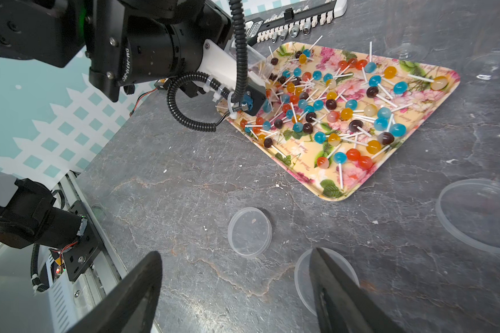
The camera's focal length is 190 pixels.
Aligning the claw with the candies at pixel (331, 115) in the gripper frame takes 134 millimetres right and 17 millimetres up.
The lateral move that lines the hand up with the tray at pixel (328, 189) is 111 millimetres right.
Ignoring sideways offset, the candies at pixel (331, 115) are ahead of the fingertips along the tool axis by 201 millimetres.
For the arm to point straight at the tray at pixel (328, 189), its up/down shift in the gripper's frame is 46 millimetres down.
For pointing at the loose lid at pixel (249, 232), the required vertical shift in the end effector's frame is down.
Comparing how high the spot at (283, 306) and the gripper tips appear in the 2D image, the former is lower.
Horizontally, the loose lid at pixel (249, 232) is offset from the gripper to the right.
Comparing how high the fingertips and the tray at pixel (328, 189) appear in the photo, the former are lower.
